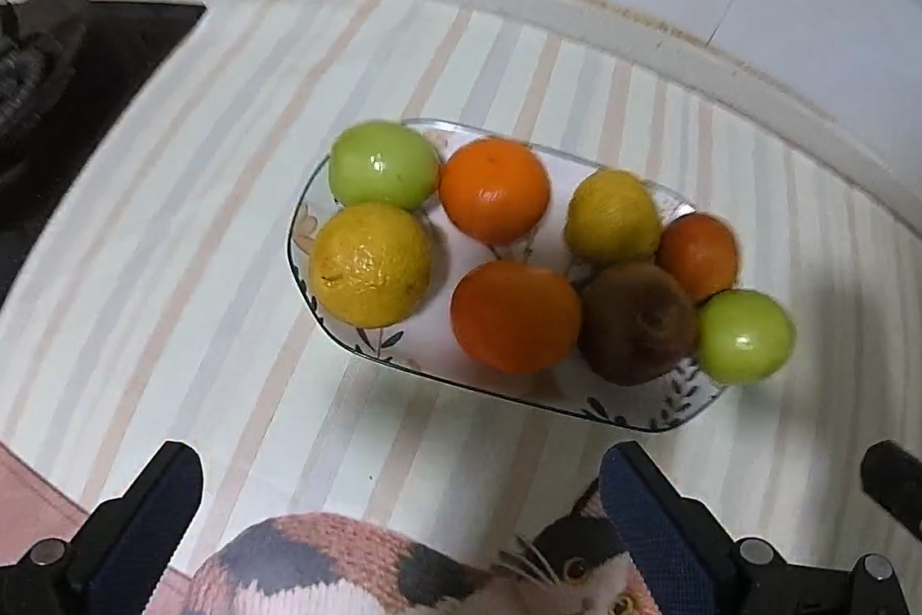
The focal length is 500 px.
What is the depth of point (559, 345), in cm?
22.6
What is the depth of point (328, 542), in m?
0.244
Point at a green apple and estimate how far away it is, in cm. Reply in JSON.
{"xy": [746, 333], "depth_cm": 20.8}
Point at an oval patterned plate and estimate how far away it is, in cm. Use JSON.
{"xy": [419, 344], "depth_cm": 26.8}
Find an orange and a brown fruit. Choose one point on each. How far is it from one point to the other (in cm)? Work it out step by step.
Orange: pixel (515, 318), depth ≈ 22.2 cm
Brown fruit: pixel (637, 318), depth ≈ 22.1 cm
Offset in the image plane ≈ 6.2 cm
Depth offset = 22.2 − 22.1 = 0.1 cm
Distance = √(offset in the image plane² + depth offset²) = √(6.2² + 0.1²) = 6.2 cm
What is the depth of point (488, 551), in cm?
24.2
